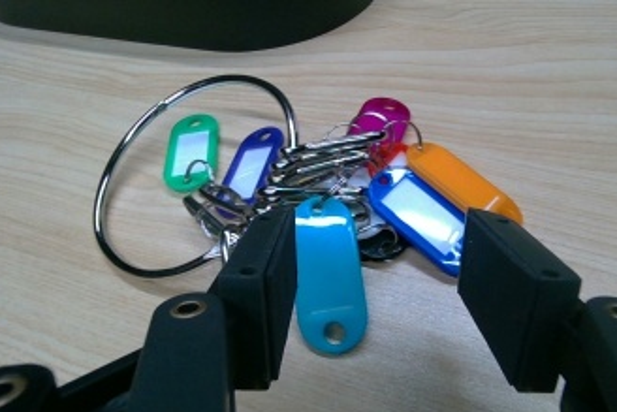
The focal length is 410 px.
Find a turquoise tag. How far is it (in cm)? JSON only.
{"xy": [326, 277], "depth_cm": 12.3}
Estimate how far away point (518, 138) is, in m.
0.169
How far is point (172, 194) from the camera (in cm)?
16.6
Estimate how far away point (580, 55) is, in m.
0.197
